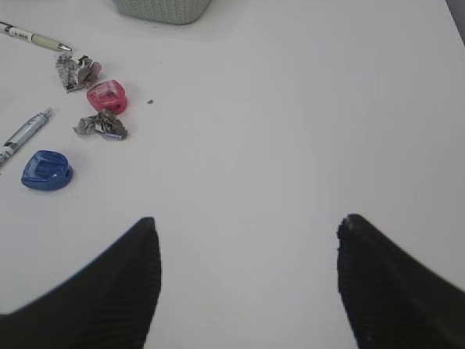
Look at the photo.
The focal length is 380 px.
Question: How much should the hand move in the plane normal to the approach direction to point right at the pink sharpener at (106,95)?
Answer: Left: 5.9 inches and down: 2.1 inches

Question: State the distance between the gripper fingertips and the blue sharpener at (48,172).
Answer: 12.1 inches

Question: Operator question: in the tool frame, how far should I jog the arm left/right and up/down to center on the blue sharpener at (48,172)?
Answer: Left: 7.2 inches and down: 3.9 inches

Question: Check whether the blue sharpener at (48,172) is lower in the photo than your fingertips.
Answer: No

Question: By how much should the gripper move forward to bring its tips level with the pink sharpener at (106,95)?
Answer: 12.5 inches

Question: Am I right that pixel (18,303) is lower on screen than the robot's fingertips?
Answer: Yes

